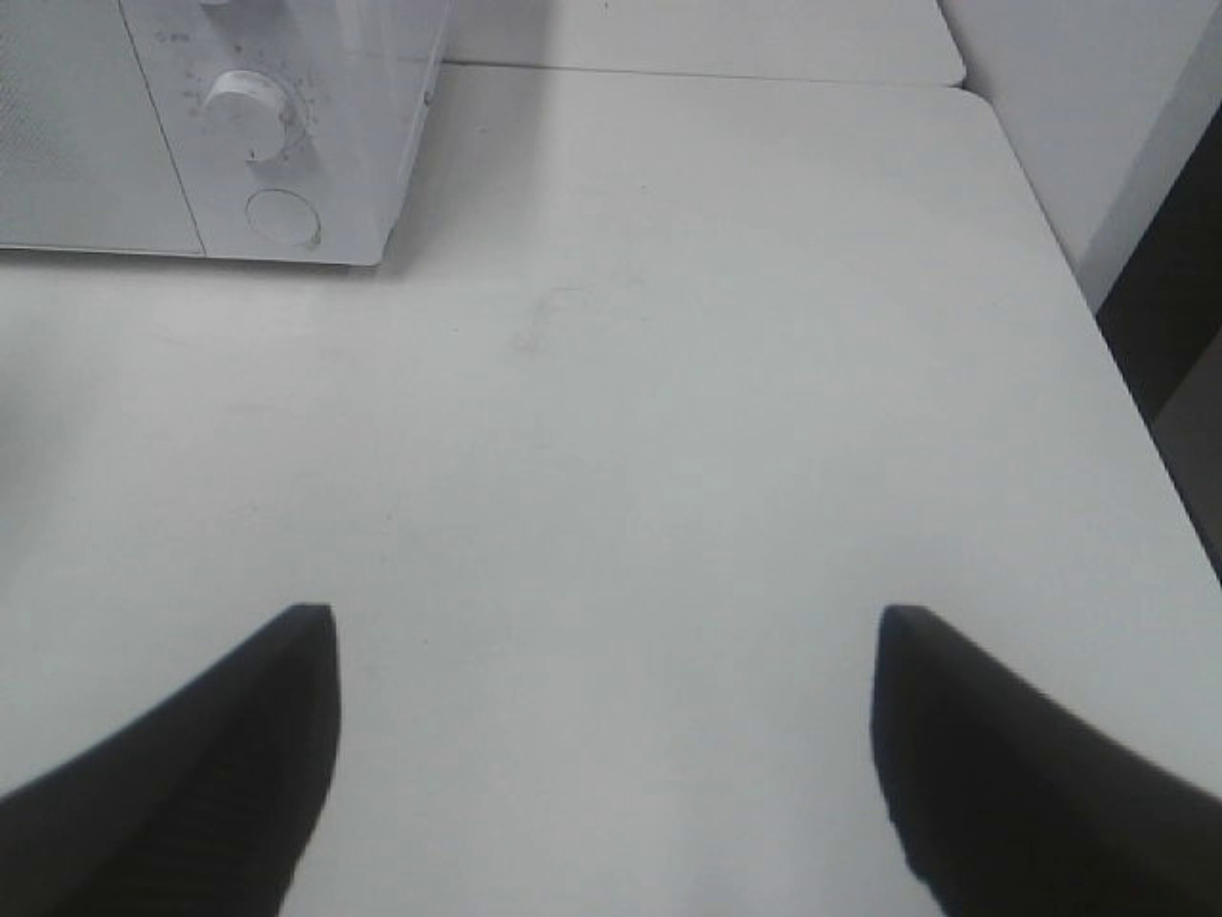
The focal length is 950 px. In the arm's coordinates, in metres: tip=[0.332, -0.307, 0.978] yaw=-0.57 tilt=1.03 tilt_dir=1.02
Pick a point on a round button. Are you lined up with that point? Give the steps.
Round button: pixel (252, 113)
Going straight down, the gripper lands: below the image
Error right in the image ≈ -0.156 m
Error up in the image ≈ 0.323 m
Image right, in the arm's axes = (cos(yaw), sin(yaw)) = (cos(-0.57), sin(-0.57)) = (0.842, -0.540)
Image up, in the arm's axes = (-sin(yaw), cos(yaw)) = (0.540, 0.842)
Move = error right × image right + error up × image up = -0.156 × (0.842, -0.540) + 0.323 × (0.540, 0.842) = (0.043, 0.356) m
Target = tip + move = (0.332, -0.307) + (0.043, 0.356) = (0.375, 0.049) m
Distance to move = √(0.043² + 0.356²) = 0.359 m
Lined up (within 0.02 m)? 0.359 ≥ 0.02, so no
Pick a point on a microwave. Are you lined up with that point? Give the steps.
Microwave: pixel (201, 128)
Going straight down, the gripper lands: below the image
Error right in the image ≈ -0.190 m
Error up in the image ≈ 0.340 m
Image right, in the arm's axes = (cos(yaw), sin(yaw)) = (cos(-0.57), sin(-0.57)) = (0.842, -0.540)
Image up, in the arm's axes = (-sin(yaw), cos(yaw)) = (0.540, 0.842)
Move = error right × image right + error up × image up = -0.190 × (0.842, -0.540) + 0.340 × (0.540, 0.842) = (0.024, 0.389) m
Target = tip + move = (0.332, -0.307) + (0.024, 0.389) = (0.356, 0.082) m
Distance to move = √(0.024² + 0.389²) = 0.390 m
Lined up (within 0.02 m)? 0.390 ≥ 0.02, so no
